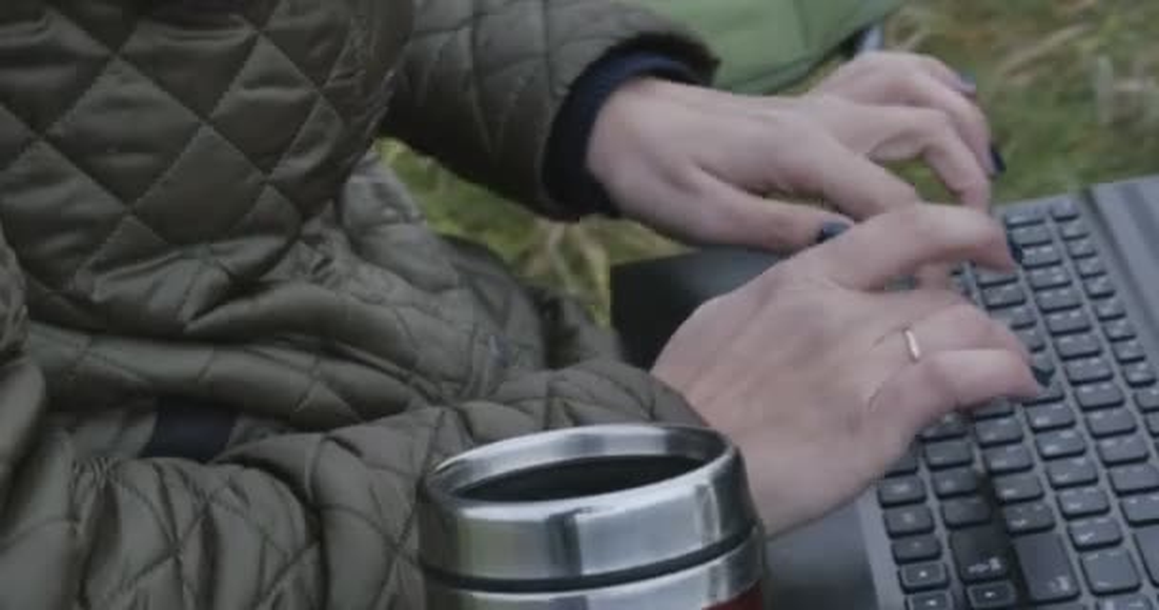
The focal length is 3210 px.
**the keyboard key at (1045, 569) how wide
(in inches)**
A grasp on the keyboard key at (1045, 569) requires a jaw opening of about 0.6 inches.

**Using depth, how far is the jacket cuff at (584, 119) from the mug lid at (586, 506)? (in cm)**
The distance from the jacket cuff at (584, 119) to the mug lid at (586, 506) is 51.4 centimeters.

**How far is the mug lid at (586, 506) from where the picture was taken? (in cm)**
The z-distance from the camera to the mug lid at (586, 506) is 77.7 centimeters.

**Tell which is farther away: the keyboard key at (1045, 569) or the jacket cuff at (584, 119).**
Comparing the jacket cuff at (584, 119) and the keyboard key at (1045, 569), the more distant object is the jacket cuff.

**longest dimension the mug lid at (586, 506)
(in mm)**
Physically, the mug lid at (586, 506) is about 80 millimeters in length.

